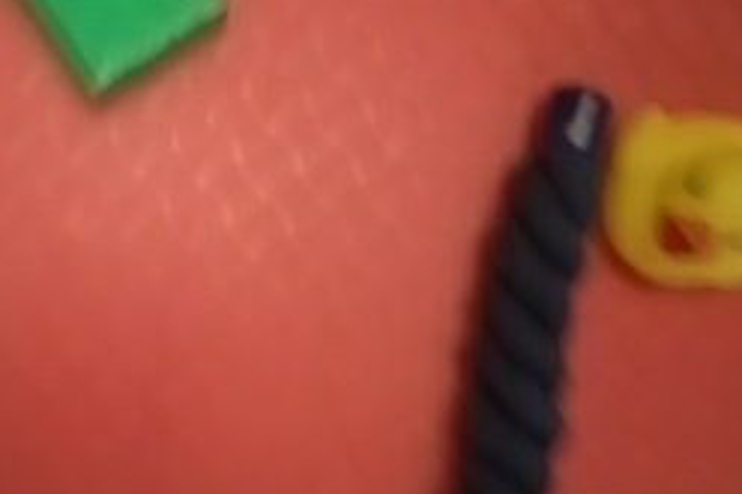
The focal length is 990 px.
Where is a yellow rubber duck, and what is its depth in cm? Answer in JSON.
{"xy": [698, 181], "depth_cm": 17.6}
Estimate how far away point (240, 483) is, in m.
0.19
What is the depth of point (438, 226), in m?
0.19
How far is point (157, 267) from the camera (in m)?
0.19
